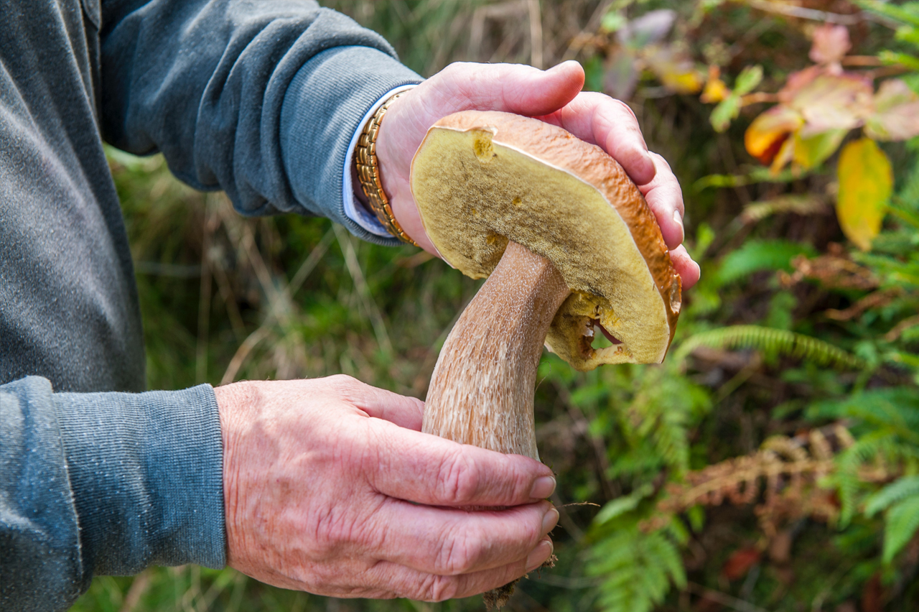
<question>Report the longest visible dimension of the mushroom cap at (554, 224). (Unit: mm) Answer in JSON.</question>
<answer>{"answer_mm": 107}</answer>
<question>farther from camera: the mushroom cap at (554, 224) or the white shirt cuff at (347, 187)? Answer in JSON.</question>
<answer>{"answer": "white shirt cuff"}</answer>
